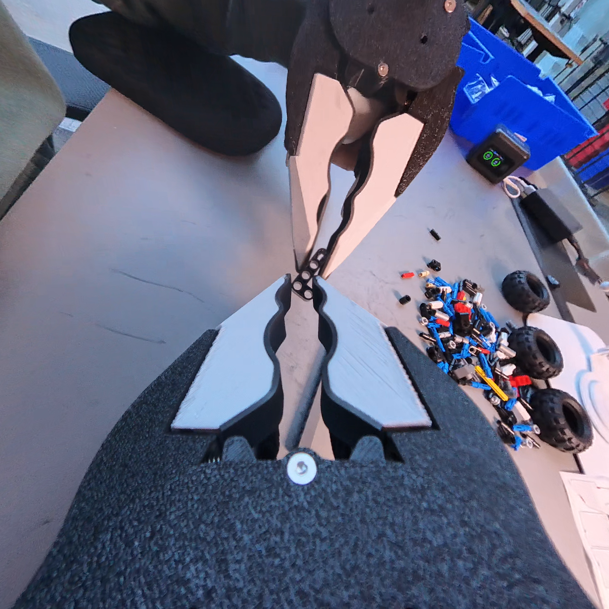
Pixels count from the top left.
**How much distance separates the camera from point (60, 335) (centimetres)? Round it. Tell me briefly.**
The camera is separated from point (60, 335) by 14cm.

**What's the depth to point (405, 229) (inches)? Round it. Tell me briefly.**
From where the picture was taken, point (405, 229) is about 12in away.

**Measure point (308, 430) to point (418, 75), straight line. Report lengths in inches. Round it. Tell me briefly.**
The real-world distance between point (308, 430) and point (418, 75) is approximately 8in.

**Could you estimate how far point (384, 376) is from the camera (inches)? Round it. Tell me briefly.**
In this image, the depth of point (384, 376) is roughly 3in.

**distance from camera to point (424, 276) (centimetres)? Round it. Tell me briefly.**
The camera sees point (424, 276) at a depth of 28cm.

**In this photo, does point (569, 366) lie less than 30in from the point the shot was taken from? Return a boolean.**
True

